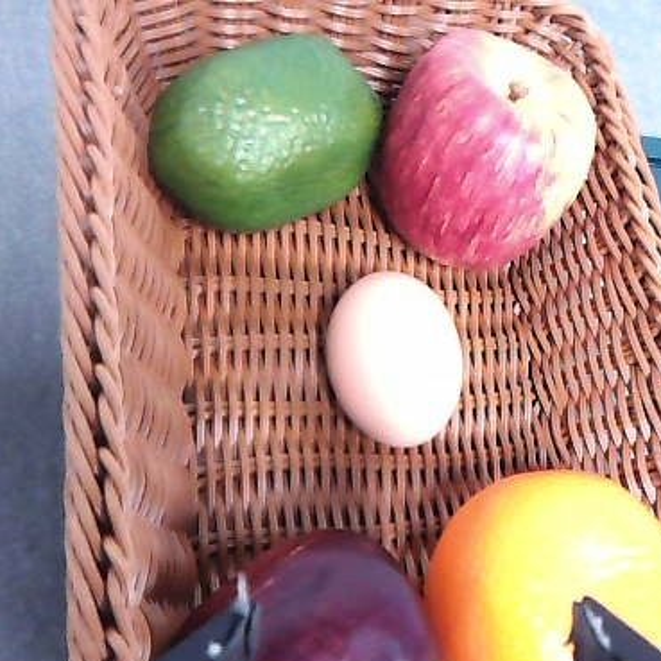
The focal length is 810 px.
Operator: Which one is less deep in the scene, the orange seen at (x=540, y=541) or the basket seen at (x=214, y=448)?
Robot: The closer one is the orange.
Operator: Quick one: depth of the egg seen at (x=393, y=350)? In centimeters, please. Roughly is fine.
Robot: Roughly 25 centimeters.
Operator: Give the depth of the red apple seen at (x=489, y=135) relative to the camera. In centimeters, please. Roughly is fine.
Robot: The depth is 26 centimeters.
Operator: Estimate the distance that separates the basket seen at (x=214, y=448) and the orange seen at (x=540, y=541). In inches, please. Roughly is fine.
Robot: 4 inches
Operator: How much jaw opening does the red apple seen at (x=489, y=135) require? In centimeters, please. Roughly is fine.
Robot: The red apple seen at (x=489, y=135): about 7 centimeters.
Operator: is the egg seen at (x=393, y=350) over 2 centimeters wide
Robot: Yes
